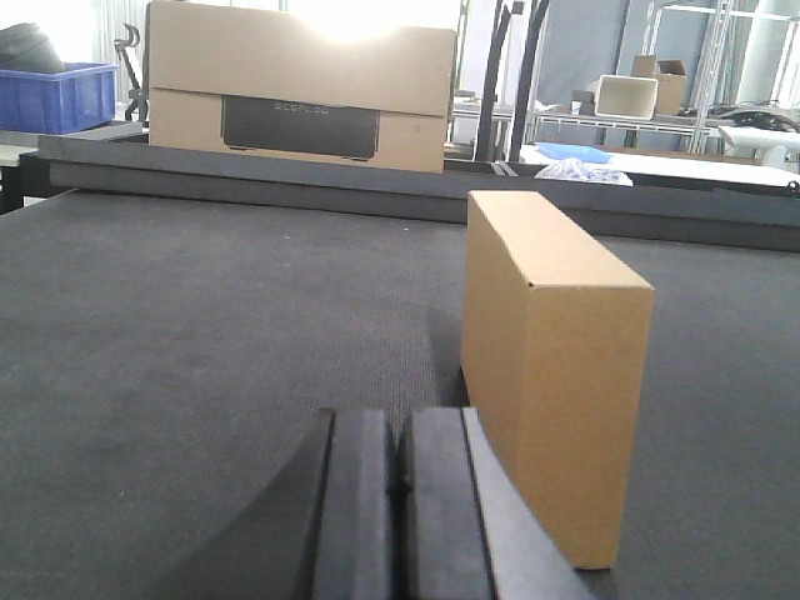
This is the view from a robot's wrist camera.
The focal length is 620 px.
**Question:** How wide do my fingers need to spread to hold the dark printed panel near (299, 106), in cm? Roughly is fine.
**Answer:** About 7 centimetres.

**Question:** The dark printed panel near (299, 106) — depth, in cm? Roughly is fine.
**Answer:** About 98 centimetres.

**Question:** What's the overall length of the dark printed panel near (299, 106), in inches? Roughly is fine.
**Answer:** About 10 inches.

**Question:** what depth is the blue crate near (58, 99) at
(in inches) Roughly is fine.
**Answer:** About 61 inches.

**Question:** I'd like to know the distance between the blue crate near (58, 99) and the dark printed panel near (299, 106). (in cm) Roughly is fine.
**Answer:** About 92 centimetres.

